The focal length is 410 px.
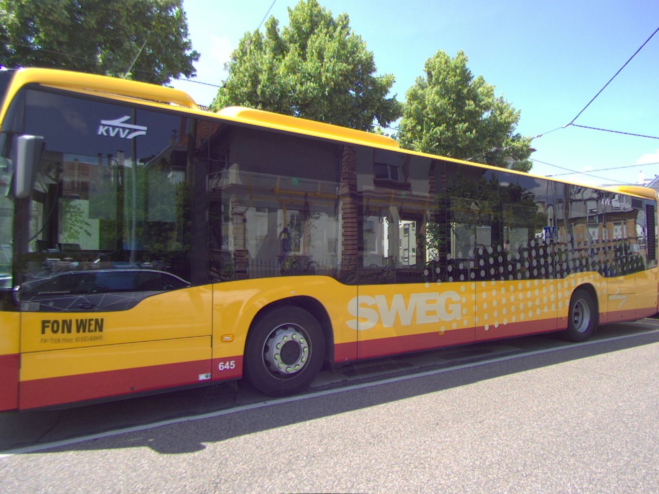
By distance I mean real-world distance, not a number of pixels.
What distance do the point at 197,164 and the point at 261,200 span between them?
290 cm

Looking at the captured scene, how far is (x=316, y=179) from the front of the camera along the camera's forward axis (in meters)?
5.43

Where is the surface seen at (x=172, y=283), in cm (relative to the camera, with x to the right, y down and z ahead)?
(-143, 32, 369)

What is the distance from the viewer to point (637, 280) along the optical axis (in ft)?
28.3

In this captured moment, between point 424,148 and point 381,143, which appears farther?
point 424,148

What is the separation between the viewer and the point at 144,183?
3635 mm

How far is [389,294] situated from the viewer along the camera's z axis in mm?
5037

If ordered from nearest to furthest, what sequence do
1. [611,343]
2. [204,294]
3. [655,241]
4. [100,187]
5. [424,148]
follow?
1. [100,187]
2. [204,294]
3. [424,148]
4. [611,343]
5. [655,241]

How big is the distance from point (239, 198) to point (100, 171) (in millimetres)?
3132

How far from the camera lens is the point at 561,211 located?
10588mm

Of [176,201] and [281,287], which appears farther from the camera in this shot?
[281,287]

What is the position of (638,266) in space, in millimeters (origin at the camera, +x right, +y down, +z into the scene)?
(6565, 402, 8668)

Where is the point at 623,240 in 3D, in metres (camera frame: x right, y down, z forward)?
(6.41, -0.14, 8.89)

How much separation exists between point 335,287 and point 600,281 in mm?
6031

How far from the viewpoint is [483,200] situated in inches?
287

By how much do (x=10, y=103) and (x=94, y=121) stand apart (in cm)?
57

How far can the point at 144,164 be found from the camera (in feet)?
12.1

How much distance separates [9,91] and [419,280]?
454cm

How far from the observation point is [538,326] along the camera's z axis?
6660 millimetres

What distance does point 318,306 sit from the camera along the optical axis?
475 cm

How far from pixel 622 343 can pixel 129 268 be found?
7432mm

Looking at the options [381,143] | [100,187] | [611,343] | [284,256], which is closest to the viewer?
[100,187]
